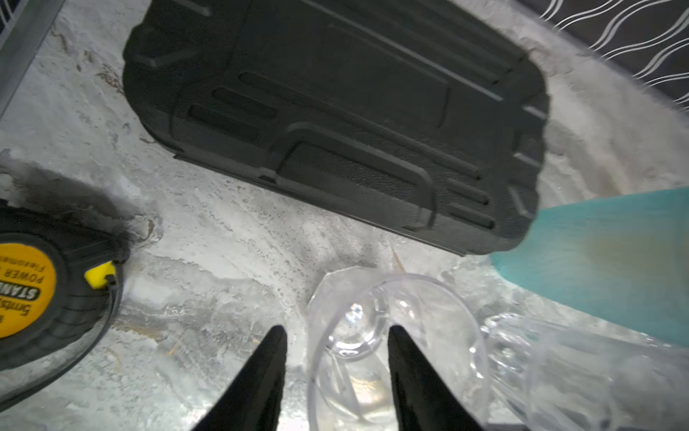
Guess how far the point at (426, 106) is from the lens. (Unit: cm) 14.1 cm
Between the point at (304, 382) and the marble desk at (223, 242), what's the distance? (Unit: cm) 11.0 cm
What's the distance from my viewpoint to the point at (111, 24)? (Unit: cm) 16.7 cm
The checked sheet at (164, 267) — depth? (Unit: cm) No checked sheet in this image
